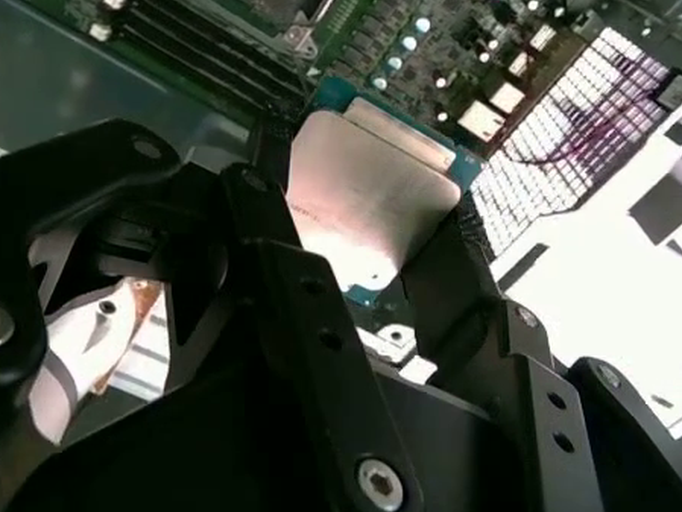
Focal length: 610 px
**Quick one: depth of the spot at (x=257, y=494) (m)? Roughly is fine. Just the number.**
0.07

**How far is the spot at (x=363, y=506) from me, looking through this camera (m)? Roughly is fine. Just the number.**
0.06

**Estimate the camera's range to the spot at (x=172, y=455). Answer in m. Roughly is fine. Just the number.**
0.06

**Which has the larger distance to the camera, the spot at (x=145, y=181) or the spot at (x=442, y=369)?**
spot at (x=442, y=369)

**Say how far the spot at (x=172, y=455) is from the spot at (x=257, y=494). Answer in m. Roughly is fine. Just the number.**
0.01

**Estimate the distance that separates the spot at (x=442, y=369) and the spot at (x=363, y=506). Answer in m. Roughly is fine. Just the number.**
0.07

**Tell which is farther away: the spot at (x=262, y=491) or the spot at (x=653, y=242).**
spot at (x=653, y=242)

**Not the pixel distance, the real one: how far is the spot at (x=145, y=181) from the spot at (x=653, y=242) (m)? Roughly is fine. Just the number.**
0.39

